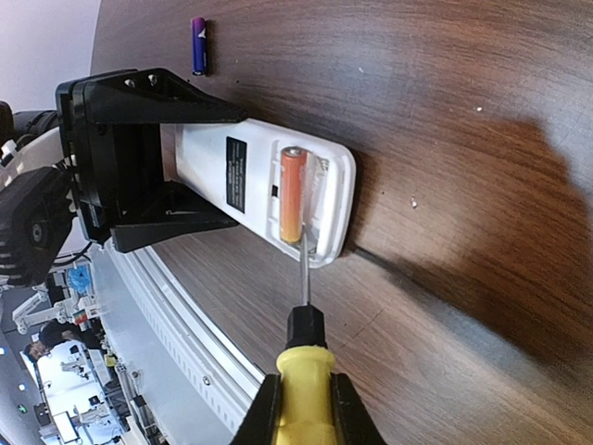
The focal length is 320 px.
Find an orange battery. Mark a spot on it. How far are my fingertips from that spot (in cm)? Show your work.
Where the fingertips would meet: at (306, 388), depth ≈ 9.2 cm
Orange battery: at (293, 159), depth ≈ 11.6 cm
Ahead = object depth - fingertip depth = 11.6 - 9.2 = 2.4 cm
Right of the fingertips ≈ -0.5 cm
Down from the fingertips ≈ -7.7 cm
Straight-line distance = √(ahead² + right² + down²) = √(2.4² + (-0.5)² + (-7.7)²) = 8.1 cm
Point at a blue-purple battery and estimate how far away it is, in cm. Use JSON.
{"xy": [198, 23], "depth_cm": 17.9}
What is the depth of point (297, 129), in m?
0.145
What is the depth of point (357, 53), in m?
0.116
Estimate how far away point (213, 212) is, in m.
0.175
